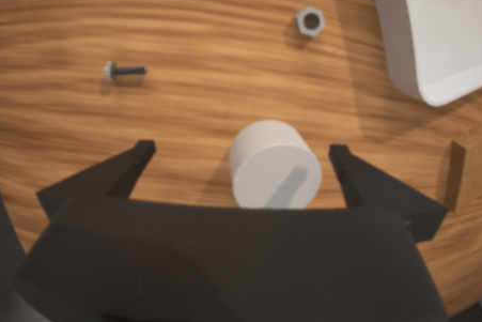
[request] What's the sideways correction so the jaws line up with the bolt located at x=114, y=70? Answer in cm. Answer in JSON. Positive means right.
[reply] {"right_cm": -7}
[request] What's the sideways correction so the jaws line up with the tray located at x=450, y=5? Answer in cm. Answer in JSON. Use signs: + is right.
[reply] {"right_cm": 16}
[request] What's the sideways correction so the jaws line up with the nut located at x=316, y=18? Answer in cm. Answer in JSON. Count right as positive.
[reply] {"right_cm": 4}
